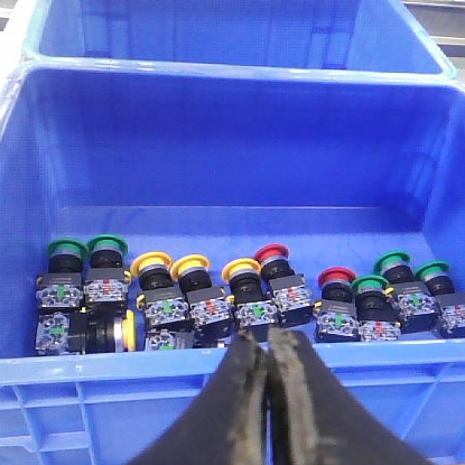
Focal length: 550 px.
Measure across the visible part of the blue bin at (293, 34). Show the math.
True size ≈ 42.5 cm
Edges: (33, 19), (430, 38)
Size in pixels = √((430 - 33)² + (38 - 19)²) = 397 px
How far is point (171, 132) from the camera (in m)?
0.531
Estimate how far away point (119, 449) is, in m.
0.335
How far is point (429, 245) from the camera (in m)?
0.602
